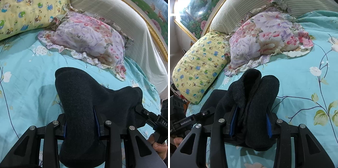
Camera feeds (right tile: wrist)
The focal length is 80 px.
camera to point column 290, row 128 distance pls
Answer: I'd say 7.1 centimetres.
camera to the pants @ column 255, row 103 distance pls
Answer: I'd say 10.3 centimetres.
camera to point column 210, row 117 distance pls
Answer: I'd say 19.0 centimetres.
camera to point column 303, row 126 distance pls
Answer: I'd say 6.6 centimetres.
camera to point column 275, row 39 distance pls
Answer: I'd say 25.1 centimetres.
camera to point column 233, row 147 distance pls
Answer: I'd say 16.3 centimetres.
